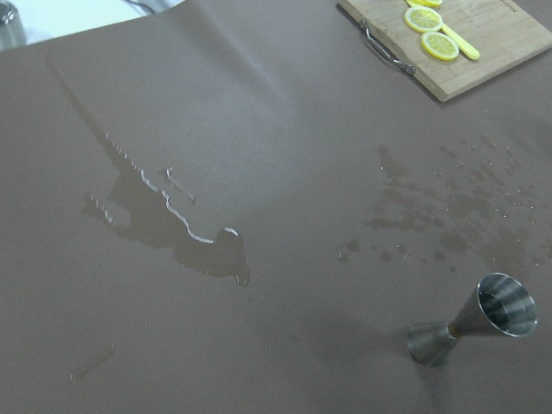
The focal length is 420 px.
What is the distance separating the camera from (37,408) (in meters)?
0.31

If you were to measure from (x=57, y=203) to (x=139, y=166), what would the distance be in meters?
0.09

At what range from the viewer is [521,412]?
1.248ft

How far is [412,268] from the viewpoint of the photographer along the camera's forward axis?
44.0 cm

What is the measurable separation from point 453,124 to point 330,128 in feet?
0.59

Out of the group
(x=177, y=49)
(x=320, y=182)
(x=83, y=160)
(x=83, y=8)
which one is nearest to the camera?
(x=83, y=160)

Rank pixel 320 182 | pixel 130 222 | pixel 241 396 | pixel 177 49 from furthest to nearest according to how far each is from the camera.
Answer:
pixel 177 49 > pixel 320 182 > pixel 130 222 > pixel 241 396

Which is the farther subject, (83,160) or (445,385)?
(83,160)

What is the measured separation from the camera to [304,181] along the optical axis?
472 millimetres

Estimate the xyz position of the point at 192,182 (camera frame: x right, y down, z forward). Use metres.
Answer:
(-0.087, -0.026, 0.442)

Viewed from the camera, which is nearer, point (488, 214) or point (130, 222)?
point (130, 222)

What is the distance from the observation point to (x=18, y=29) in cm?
59.6

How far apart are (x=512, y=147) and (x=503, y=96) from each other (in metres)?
0.10

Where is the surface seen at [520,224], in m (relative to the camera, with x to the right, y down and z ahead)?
(0.293, 0.021, 0.503)

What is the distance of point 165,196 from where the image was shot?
427 mm

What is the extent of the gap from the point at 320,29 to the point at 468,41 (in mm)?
237

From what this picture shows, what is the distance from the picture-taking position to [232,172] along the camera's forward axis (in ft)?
1.51

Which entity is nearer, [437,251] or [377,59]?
[437,251]

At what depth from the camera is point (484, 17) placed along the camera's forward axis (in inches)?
27.91

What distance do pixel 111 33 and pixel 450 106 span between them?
0.46 meters

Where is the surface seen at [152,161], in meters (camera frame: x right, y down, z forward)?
(-0.131, -0.048, 0.446)

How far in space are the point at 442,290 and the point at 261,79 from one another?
1.095 ft

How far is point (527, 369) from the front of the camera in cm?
40.4
